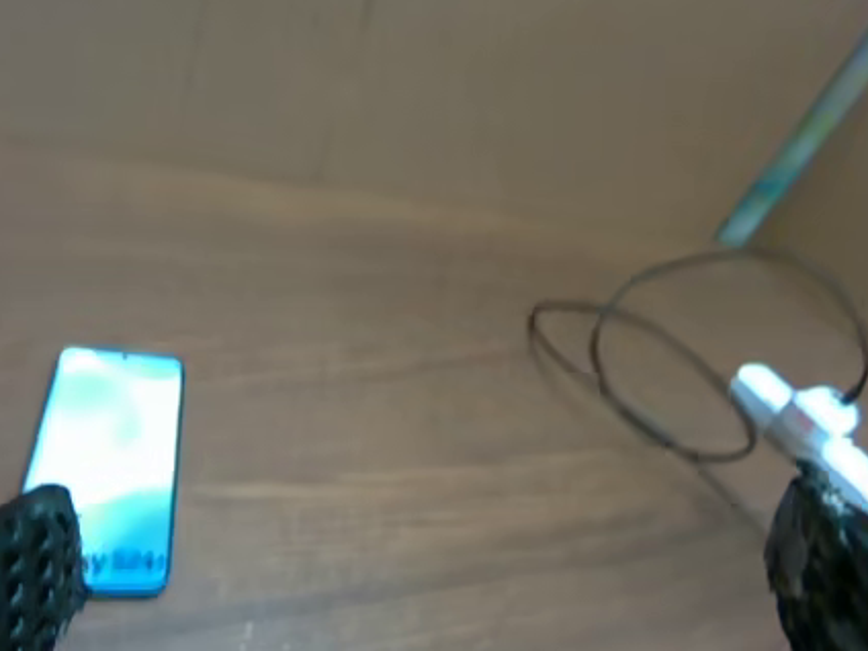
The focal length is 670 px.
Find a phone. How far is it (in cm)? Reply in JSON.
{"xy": [105, 455], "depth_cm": 35.9}
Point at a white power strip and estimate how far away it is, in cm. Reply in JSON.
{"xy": [805, 418], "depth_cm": 60.3}
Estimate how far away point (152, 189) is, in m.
0.596
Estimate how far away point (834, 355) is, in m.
0.853
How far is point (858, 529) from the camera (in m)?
0.075
